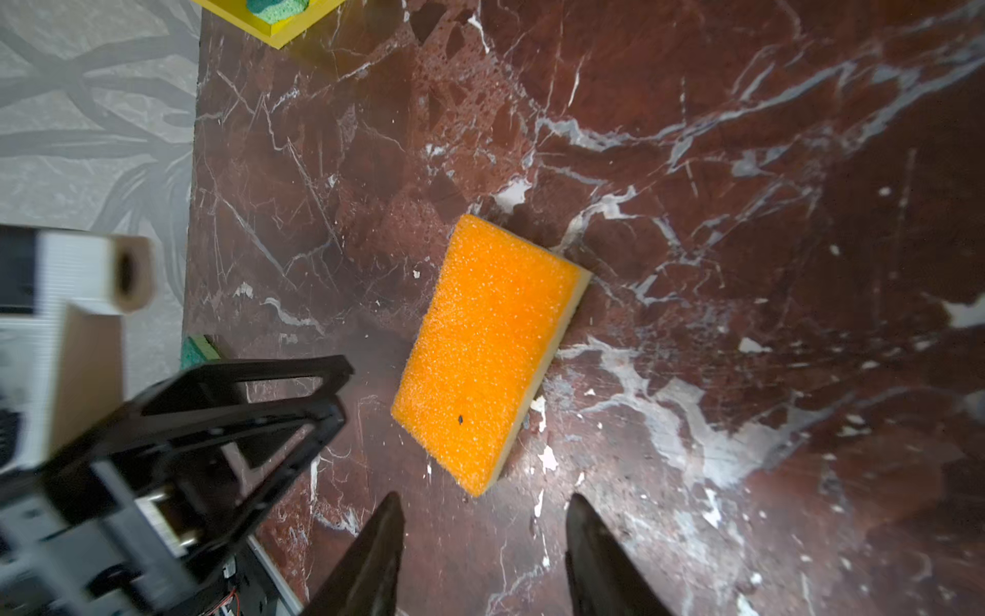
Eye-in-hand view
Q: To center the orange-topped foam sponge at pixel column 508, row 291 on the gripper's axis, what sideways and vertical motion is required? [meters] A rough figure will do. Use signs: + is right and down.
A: (0.02, -0.02)
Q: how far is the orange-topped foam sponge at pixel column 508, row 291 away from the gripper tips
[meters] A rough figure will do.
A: 0.09
